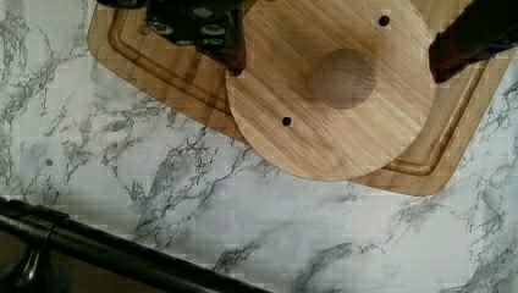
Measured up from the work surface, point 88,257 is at 8.6 cm.
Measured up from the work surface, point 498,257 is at 0.0 cm.
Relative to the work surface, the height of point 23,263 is 8.4 cm.
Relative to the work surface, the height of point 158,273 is 8.5 cm.
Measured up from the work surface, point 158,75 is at 1.8 cm.
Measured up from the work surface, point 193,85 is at 1.8 cm.
